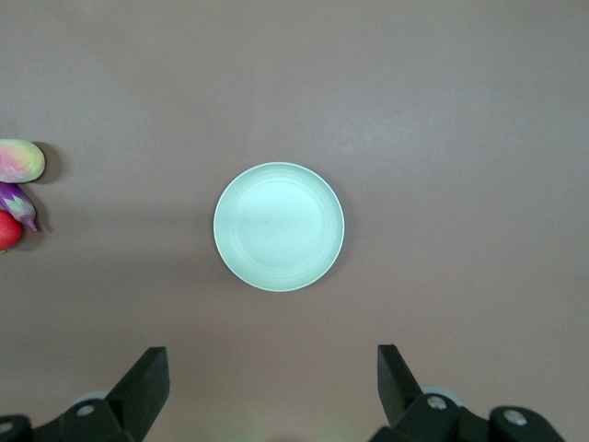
**Is the green plate located at (279, 226) more than 17in from where the picture was taken? Reply YES or NO.**
YES

**Length of the straight line joining point (77, 226) and the green plate located at (279, 226), in inches? Digits only.**
14.6

**What is the distance between point (450, 226) and point (276, 386), measured point to point, in inches? Digits only.**
17.2

**Kindly provide the distance between point (167, 302) and point (317, 29). I need it in inches. Digits only.**
21.5

